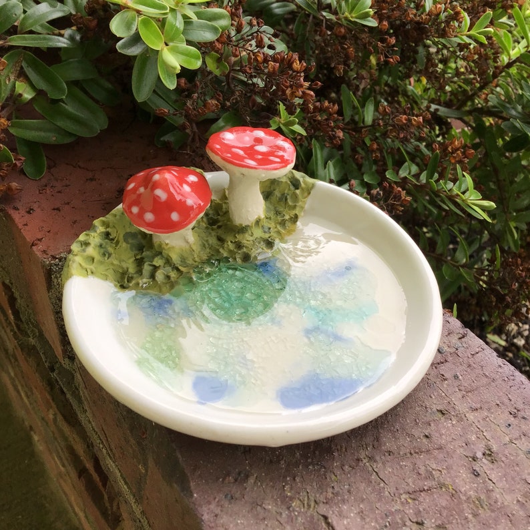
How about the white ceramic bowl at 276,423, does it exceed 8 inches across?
No
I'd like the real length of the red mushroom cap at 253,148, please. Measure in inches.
I make the red mushroom cap at 253,148 about 1.3 inches.
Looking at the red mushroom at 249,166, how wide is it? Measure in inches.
1.4 inches or so.
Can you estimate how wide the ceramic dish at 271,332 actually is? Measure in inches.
Looks like 5.1 inches.
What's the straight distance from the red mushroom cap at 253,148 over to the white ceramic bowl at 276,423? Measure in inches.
I get 4.0 inches.
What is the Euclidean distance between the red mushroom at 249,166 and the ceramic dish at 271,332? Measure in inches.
Straight line: 2.4 inches.
